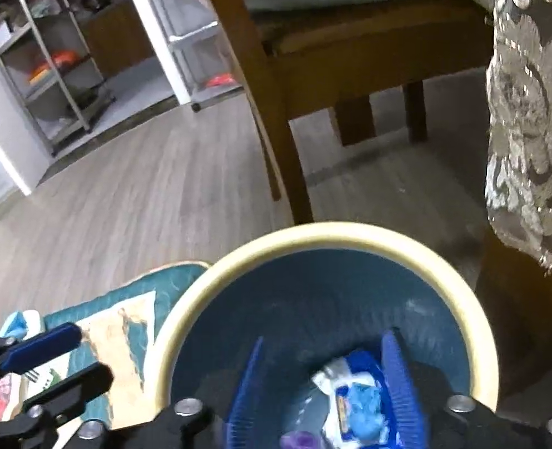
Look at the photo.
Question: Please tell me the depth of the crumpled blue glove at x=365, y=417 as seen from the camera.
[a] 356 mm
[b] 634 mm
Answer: a

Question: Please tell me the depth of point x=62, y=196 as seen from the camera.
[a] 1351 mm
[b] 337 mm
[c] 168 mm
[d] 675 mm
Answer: a

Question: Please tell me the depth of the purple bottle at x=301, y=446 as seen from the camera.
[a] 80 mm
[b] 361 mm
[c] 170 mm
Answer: b

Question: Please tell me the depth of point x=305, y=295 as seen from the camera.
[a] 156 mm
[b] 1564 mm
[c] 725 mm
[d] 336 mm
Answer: d

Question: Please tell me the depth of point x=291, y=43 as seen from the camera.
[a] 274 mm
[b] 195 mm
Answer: a

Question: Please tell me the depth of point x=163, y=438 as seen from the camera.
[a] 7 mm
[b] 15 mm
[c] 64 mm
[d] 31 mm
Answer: c

